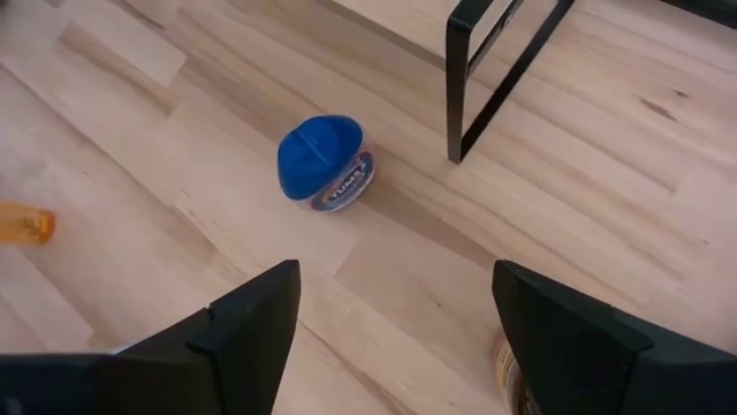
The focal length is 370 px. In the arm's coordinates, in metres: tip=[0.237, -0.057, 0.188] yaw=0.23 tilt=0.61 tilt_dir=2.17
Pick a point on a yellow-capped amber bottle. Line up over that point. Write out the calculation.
Yellow-capped amber bottle: pixel (27, 220)
Spot straight below the gripper: (441, 282)
Error right in the image ≈ -0.403 m
Error up in the image ≈ 0.059 m
Image right, in the arm's axes = (cos(yaw), sin(yaw)) = (cos(0.23), sin(0.23)) = (0.974, 0.228)
Image up, in the arm's axes = (-sin(yaw), cos(yaw)) = (-0.228, 0.974)
Move = error right * image right + error up * image up = -0.403 * (0.974, 0.228) + 0.059 * (-0.228, 0.974) = (-0.406, -0.034) m
Target = tip + move = (0.237, -0.057) + (-0.406, -0.034) = (-0.169, -0.091) m
Length of the move = sqrt((-0.406)^2 + (-0.034)^2) = 0.407 m
Lined up before the move (within 0.02 m)? 0.407 >= 0.02, so no
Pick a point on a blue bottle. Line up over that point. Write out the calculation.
Blue bottle: pixel (326, 156)
Spot straight below the gripper: (441, 282)
Error right in the image ≈ -0.065 m
Error up in the image ≈ 0.080 m
Image right, in the arm's axes = (cos(yaw), sin(yaw)) = (cos(0.23), sin(0.23)) = (0.974, 0.228)
Image up, in the arm's axes = (-sin(yaw), cos(yaw)) = (-0.228, 0.974)
Move = error right * image right + error up * image up = -0.065 * (0.974, 0.228) + 0.080 * (-0.228, 0.974) = (-0.082, 0.063) m
Target = tip + move = (0.237, -0.057) + (-0.082, 0.063) = (0.155, 0.006) m
Length of the move = sqrt((-0.082)^2 + 0.063^2) = 0.103 m
Lined up before the move (within 0.02 m)? 0.103 >= 0.02, so no
